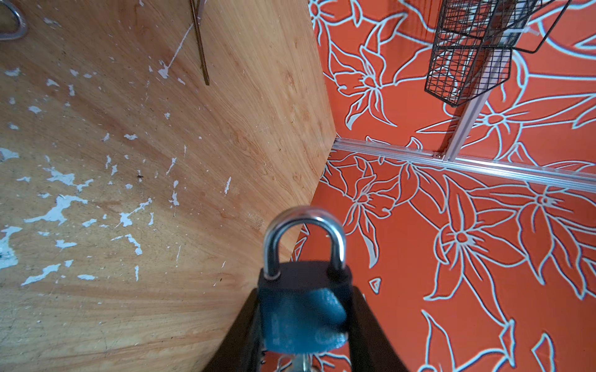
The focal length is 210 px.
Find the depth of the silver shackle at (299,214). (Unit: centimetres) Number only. 7.4
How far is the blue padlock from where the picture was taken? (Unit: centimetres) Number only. 7.9
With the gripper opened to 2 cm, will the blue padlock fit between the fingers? no
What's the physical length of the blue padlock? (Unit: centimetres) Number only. 5.7
